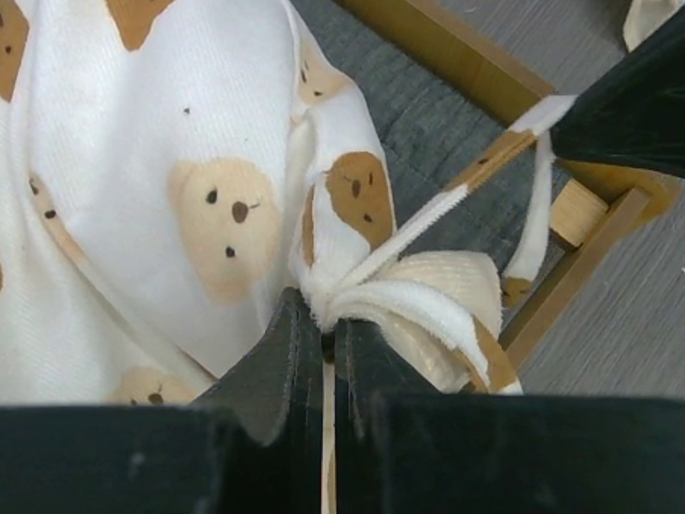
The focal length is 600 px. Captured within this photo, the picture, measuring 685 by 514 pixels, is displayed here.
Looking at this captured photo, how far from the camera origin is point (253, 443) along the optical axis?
4.4 centimetres

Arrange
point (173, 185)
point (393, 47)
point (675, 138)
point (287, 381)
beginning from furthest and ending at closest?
1. point (393, 47)
2. point (173, 185)
3. point (675, 138)
4. point (287, 381)

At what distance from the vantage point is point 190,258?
0.184m

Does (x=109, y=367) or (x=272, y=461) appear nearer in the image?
(x=272, y=461)

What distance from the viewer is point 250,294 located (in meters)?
0.169

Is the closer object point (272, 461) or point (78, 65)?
point (272, 461)

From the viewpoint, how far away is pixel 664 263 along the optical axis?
0.382 meters

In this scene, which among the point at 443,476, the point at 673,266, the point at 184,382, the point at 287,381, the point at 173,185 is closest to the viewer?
the point at 443,476

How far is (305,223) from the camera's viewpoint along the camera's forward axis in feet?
0.452

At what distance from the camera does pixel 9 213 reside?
0.201 m

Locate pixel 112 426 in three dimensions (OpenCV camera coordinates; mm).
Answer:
(-13, 10, 34)

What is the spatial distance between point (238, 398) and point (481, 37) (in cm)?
26.3

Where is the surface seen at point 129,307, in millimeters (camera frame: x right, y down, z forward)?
(-72, 17, 201)

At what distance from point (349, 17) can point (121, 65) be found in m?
0.168

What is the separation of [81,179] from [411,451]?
191mm

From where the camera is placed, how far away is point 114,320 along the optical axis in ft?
0.669

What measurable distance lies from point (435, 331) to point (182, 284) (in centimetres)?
9.1

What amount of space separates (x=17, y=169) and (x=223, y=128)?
0.276 feet

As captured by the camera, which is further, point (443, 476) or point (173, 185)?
point (173, 185)

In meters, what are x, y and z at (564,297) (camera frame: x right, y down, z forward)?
(0.102, 0.019, 0.275)

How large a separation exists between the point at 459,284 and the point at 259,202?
6.0 centimetres

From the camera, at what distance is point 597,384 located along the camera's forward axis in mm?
363

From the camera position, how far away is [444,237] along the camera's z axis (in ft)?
1.023
